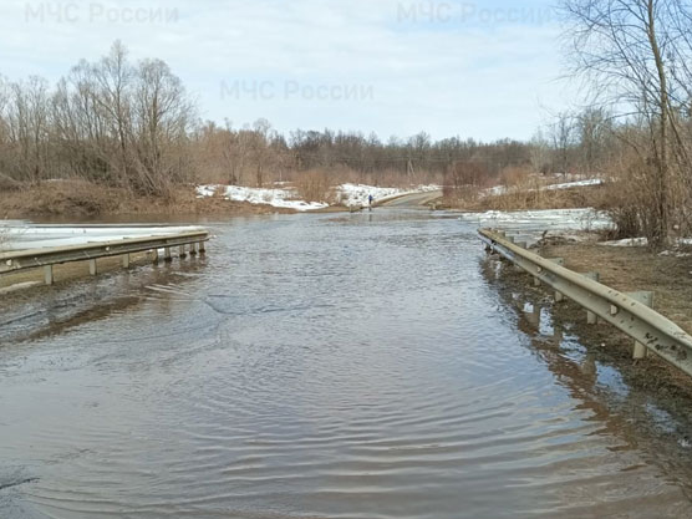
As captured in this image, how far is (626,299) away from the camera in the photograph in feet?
23.1

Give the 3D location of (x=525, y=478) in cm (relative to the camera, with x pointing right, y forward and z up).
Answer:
(115, 424, -140)

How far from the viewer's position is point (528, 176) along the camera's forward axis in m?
57.8

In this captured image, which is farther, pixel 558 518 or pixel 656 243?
pixel 656 243

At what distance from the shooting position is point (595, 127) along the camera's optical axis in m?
20.4

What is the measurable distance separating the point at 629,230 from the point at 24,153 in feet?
249

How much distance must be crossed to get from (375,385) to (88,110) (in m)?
78.9

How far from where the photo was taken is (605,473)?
4312 mm

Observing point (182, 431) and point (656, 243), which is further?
point (656, 243)

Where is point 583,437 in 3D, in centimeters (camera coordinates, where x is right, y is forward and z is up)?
(178, 498, -134)

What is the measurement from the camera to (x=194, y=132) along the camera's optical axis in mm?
78775

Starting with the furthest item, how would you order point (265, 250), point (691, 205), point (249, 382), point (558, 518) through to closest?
1. point (265, 250)
2. point (691, 205)
3. point (249, 382)
4. point (558, 518)

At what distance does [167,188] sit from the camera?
70270mm

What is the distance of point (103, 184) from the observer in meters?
73.5

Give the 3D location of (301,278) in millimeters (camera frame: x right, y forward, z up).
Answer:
(-972, 14489, -411)

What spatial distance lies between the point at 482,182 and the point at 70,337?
216ft

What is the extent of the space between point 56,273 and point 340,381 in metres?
10.8

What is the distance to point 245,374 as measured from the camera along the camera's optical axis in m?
6.78

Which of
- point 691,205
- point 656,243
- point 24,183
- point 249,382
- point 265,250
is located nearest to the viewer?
point 249,382

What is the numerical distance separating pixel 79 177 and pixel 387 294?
7179 centimetres

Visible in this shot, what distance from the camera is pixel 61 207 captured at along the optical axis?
68.1 meters

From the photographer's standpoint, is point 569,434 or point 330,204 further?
point 330,204

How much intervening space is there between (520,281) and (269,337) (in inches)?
270
